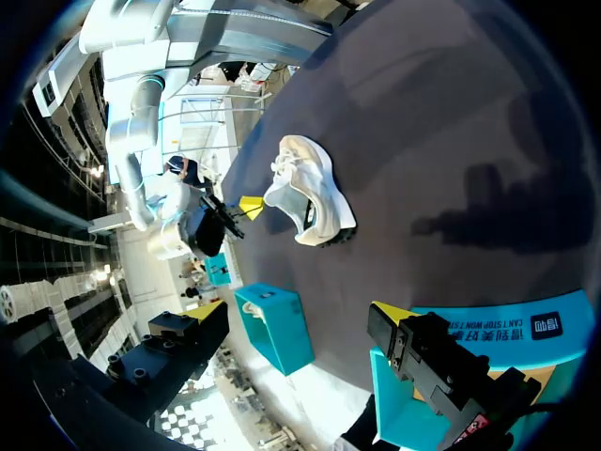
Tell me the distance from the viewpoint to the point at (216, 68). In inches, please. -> Around 77.1 inches
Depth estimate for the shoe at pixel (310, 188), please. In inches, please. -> Around 14.7 inches
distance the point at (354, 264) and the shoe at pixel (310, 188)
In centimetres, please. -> Around 19.2 centimetres
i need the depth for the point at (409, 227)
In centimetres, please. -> Around 30.3 centimetres
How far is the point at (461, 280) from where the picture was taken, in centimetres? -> Around 23.0 centimetres
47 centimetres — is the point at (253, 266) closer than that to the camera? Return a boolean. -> False
